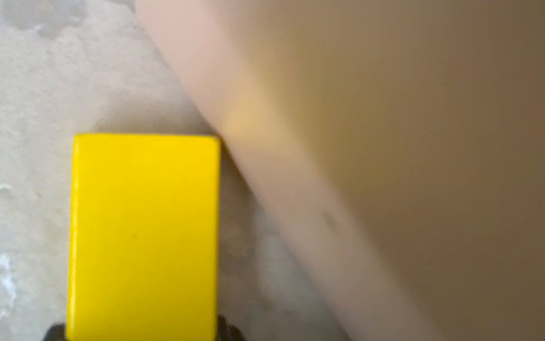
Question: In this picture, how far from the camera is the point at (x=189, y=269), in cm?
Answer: 8.3 cm

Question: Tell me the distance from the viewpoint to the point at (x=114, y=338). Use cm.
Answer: 7.9 cm

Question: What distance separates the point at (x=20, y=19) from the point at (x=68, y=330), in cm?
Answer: 6.5 cm

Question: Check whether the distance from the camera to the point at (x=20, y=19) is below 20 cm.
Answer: Yes

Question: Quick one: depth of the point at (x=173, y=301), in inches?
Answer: 3.2 in

